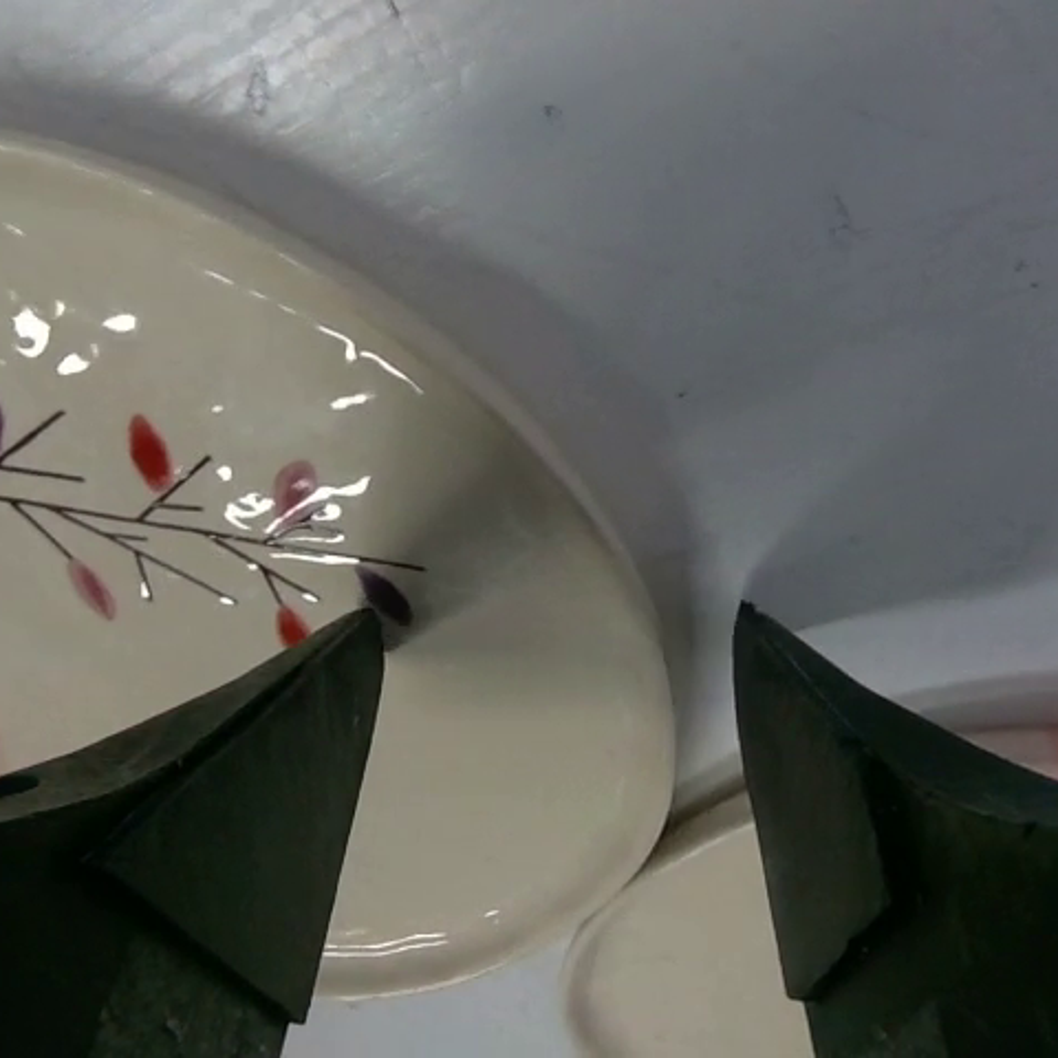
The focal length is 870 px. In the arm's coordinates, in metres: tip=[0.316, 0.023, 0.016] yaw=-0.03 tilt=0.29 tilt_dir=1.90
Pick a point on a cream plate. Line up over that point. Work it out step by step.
Cream plate: at (157, 439)
Going straight down, the gripper lands at: (555, 618)
Gap right in the image ≈ -0.063 m
Gap up in the image ≈ 0.033 m
Image right, in the arm's axes = (cos(yaw), sin(yaw)) = (cos(-0.03), sin(-0.03)) = (1.000, -0.030)
Image up, in the arm's axes = (-sin(yaw), cos(yaw)) = (0.030, 1.000)
Move = gap right * image right + gap up * image up = -0.063 * (1.000, -0.030) + 0.033 * (0.030, 1.000) = (-0.062, 0.035) m
Goal = tip + move = (0.316, 0.023) + (-0.062, 0.035) = (0.254, 0.058) m
Distance to move = sqrt((-0.062)^2 + 0.035^2) = 0.071 m
Lined up before moving (within 0.02 m)? 0.071 >= 0.02, so no
